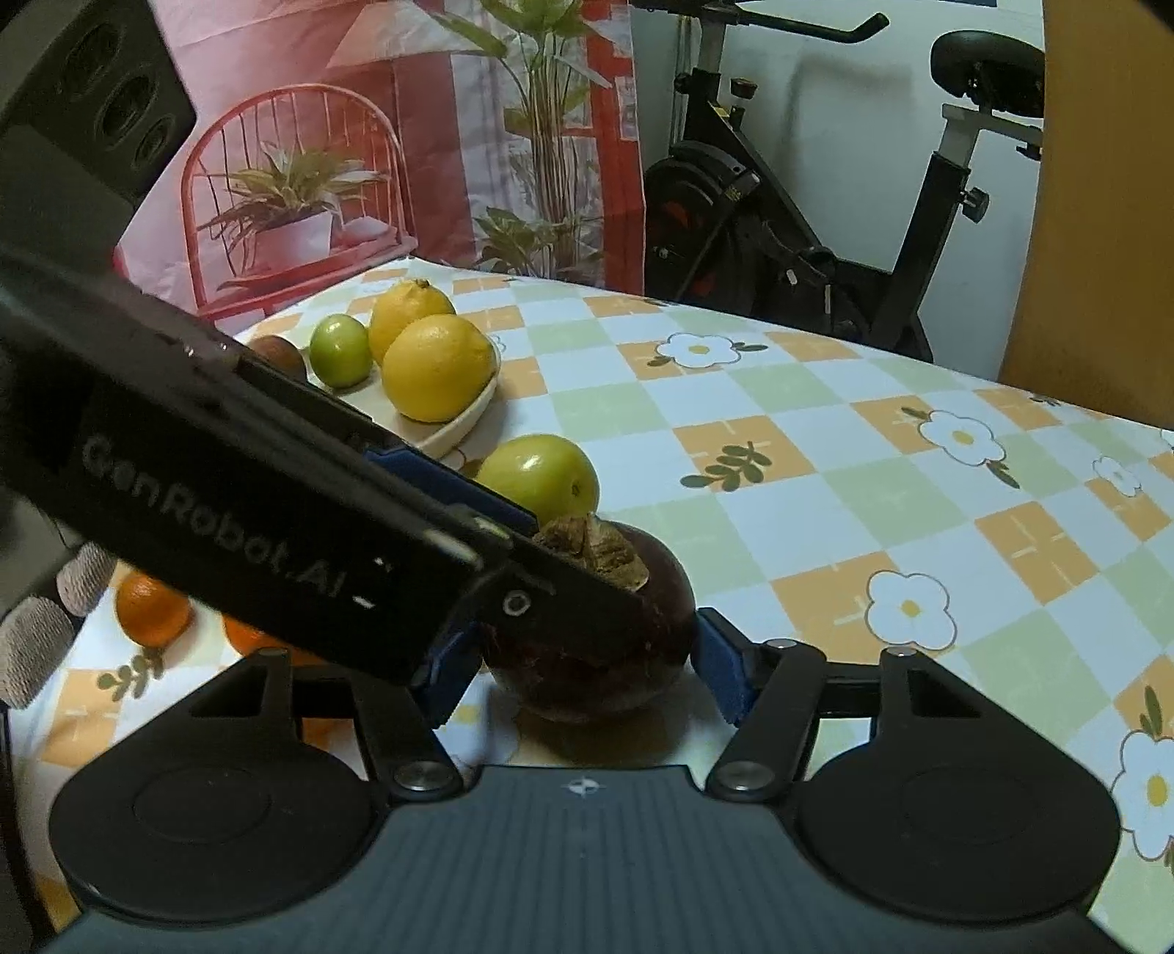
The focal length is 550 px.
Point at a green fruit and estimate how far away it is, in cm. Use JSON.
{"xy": [540, 472], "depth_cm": 18.9}
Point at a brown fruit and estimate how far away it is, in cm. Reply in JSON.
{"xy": [560, 687], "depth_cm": 11.6}
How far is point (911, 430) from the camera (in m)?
0.261
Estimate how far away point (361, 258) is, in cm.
85.7
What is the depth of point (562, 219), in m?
1.004
